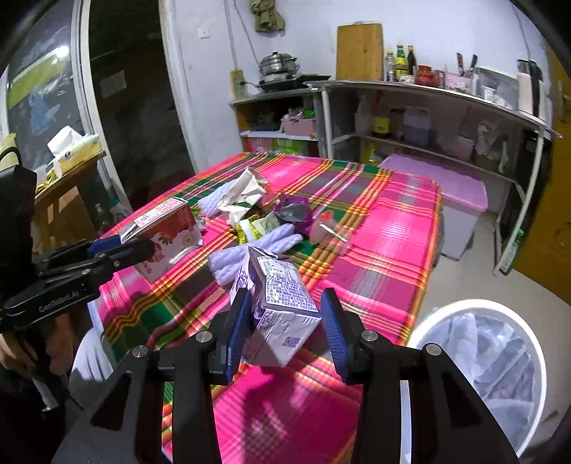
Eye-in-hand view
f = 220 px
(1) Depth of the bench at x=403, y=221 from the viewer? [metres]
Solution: 0.285 m.
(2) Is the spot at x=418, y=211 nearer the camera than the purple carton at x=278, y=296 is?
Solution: No.
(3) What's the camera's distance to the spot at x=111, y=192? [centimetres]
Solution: 105.0 cm.
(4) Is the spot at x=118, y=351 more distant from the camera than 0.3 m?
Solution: No.
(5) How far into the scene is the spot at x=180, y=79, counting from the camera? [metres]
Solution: 1.007 m.
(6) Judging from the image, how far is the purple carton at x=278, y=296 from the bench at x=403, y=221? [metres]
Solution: 0.252 m.
